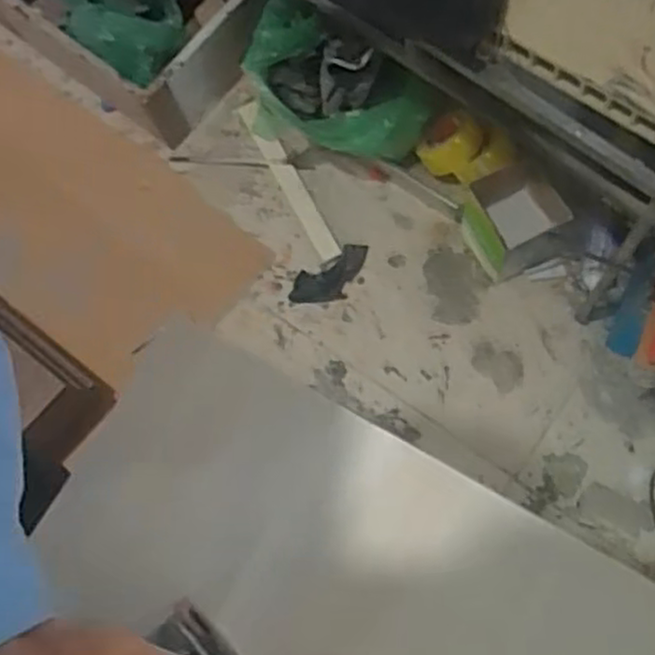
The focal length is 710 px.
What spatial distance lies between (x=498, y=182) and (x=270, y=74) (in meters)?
0.428

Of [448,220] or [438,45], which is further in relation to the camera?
[448,220]

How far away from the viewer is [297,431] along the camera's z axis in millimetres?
474

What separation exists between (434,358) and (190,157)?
0.611 metres

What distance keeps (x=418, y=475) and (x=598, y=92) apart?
2.033 feet

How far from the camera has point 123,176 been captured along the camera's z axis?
60.24 inches

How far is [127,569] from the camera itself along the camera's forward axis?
0.454 m

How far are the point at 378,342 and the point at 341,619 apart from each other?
0.919m

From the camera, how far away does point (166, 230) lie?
1464 mm

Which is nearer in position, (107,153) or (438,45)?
(438,45)

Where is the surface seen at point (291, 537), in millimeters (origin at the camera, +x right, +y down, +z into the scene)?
(-23, 137, 456)

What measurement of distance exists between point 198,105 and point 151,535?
1.172 meters

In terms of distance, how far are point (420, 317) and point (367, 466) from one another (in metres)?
0.896

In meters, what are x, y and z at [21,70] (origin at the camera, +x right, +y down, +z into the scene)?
(-0.583, -0.486, 1.578)

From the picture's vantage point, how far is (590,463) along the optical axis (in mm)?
1200

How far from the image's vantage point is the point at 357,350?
1.334 meters

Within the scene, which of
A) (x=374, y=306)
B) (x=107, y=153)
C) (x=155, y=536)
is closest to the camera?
(x=155, y=536)

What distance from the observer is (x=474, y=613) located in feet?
1.389

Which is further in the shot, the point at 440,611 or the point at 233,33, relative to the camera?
the point at 233,33

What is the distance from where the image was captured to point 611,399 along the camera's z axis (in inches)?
48.23

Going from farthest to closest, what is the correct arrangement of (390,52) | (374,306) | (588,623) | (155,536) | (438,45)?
(374,306)
(390,52)
(438,45)
(155,536)
(588,623)

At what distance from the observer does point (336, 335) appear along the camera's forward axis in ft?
4.408

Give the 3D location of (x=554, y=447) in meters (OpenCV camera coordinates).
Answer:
(0.407, 0.213, 1.221)
